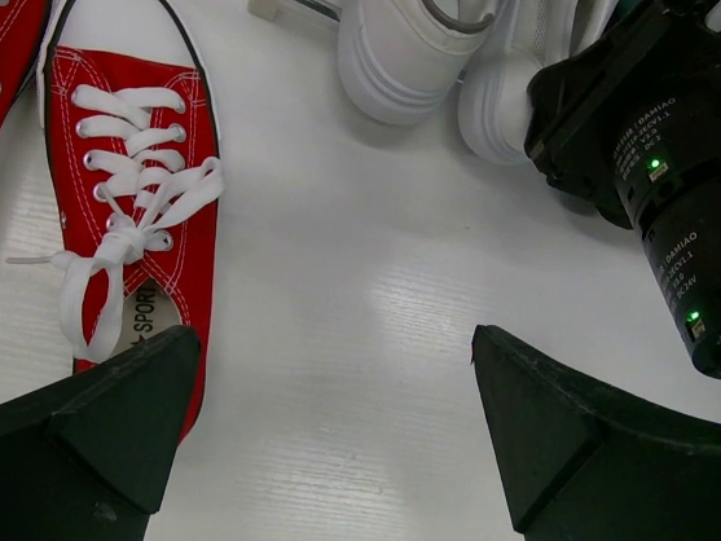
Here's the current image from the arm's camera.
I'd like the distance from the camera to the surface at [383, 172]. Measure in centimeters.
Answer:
about 34.7 cm
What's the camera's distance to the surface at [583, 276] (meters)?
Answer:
about 0.404 m
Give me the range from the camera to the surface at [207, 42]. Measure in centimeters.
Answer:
about 31.0 cm
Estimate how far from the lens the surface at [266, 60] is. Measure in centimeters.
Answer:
about 32.3 cm
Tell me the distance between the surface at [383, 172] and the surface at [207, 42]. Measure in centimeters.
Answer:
about 13.7 cm
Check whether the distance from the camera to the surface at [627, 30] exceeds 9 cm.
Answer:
yes
